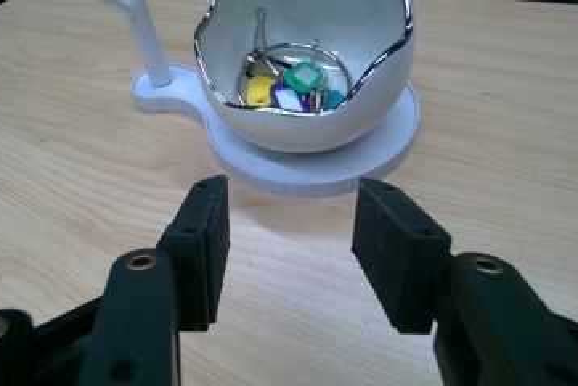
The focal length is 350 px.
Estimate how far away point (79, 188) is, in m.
0.27
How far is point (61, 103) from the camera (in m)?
0.35
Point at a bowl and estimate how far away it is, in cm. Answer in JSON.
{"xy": [355, 32], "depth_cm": 25.3}
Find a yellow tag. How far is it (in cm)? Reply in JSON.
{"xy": [260, 82], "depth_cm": 26.3}
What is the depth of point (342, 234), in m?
0.22
